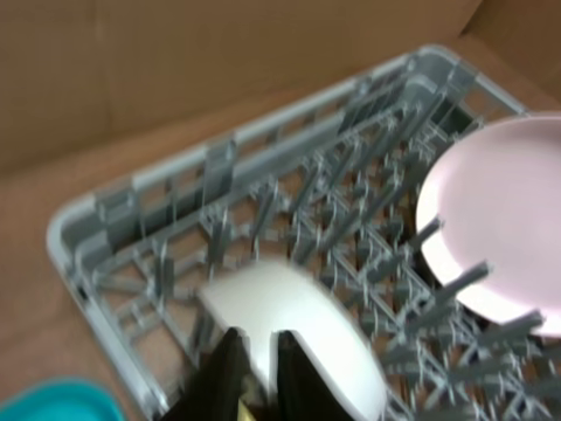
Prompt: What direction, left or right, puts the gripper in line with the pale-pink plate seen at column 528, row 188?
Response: Right

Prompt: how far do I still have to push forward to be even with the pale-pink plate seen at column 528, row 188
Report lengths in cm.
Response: 22.4 cm

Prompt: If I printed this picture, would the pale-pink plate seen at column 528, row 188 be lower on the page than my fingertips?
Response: No

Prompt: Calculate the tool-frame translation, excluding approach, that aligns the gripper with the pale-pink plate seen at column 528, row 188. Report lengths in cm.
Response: 22.7 cm right; 5.0 cm down

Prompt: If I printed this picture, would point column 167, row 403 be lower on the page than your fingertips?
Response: Yes

